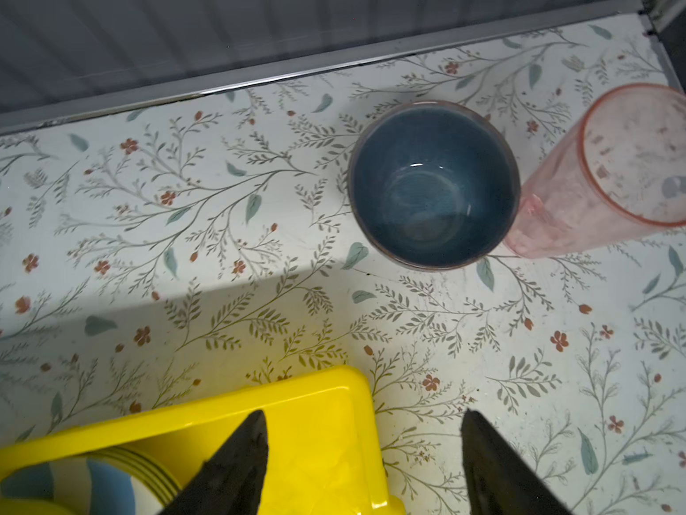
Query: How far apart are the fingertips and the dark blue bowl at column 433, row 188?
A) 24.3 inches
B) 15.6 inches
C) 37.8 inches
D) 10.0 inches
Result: D
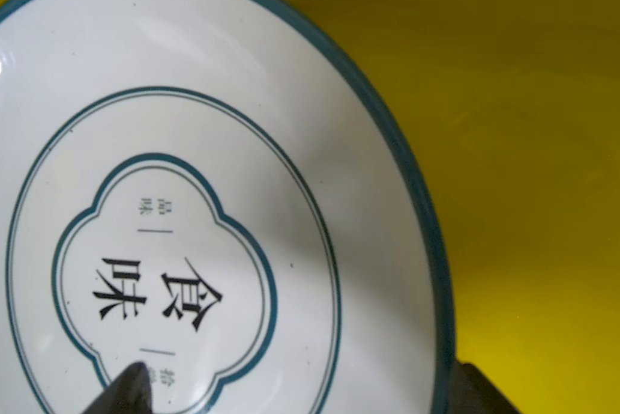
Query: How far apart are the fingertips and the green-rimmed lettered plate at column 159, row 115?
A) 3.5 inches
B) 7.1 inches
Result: A
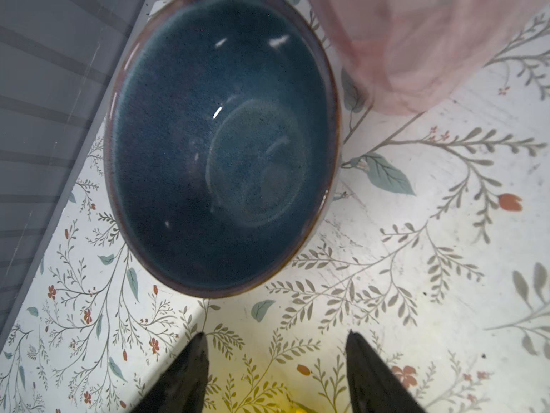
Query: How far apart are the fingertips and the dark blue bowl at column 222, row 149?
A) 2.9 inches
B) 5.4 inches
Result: B
